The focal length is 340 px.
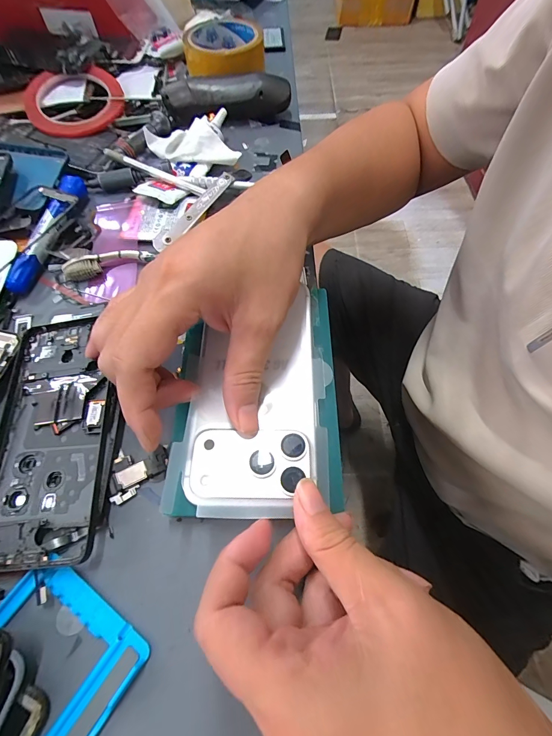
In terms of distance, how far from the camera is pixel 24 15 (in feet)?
1.583

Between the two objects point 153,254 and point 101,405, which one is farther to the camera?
point 153,254

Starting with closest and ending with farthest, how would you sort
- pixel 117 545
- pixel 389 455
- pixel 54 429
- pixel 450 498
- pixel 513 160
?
pixel 117 545 → pixel 54 429 → pixel 513 160 → pixel 450 498 → pixel 389 455

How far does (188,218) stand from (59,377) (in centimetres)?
17.9

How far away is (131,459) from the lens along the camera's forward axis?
224 millimetres

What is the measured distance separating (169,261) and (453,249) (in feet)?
4.545

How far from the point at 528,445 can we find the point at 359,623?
0.628 feet

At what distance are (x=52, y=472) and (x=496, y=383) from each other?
13.91 inches

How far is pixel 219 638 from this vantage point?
131 millimetres

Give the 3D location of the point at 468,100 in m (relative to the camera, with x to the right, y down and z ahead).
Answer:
(0.151, -0.210, 0.264)

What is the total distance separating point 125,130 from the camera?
1.265 ft

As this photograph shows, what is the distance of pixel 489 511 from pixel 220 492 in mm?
283

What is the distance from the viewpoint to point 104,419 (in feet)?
0.744

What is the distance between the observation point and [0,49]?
498 mm

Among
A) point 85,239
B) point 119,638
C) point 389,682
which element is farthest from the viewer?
point 85,239

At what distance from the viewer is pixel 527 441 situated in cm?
24.6

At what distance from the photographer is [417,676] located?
115 mm

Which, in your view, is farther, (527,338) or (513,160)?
(513,160)

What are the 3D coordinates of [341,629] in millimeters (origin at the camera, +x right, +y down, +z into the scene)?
(26, 106, 136)

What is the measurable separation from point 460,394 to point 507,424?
65 mm

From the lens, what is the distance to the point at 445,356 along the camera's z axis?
0.368 metres

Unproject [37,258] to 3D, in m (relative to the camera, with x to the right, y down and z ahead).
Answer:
(-0.208, -0.095, 0.294)
